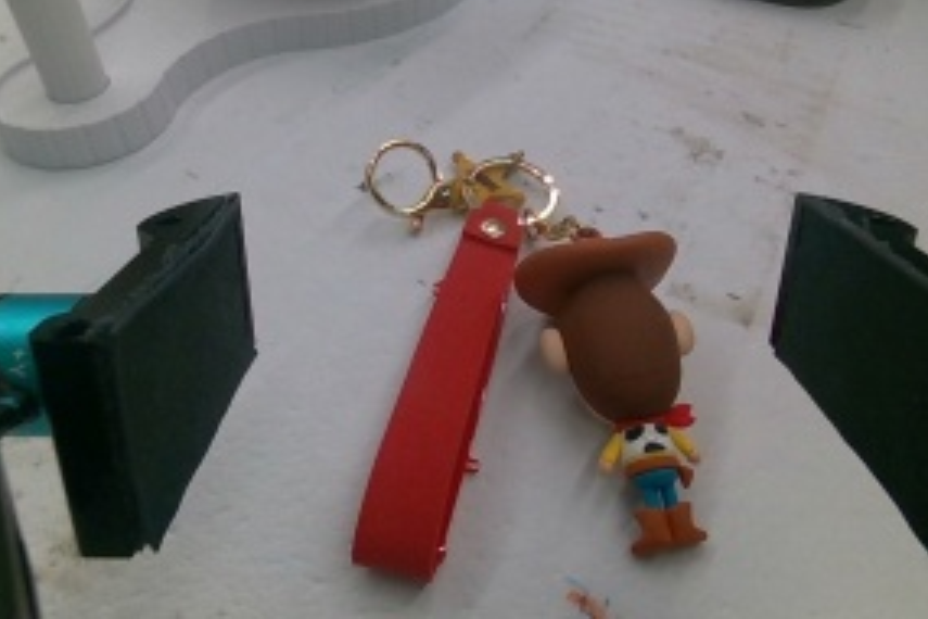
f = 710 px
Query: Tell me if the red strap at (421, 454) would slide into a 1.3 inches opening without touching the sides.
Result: Yes
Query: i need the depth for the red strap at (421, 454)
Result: 14 centimetres
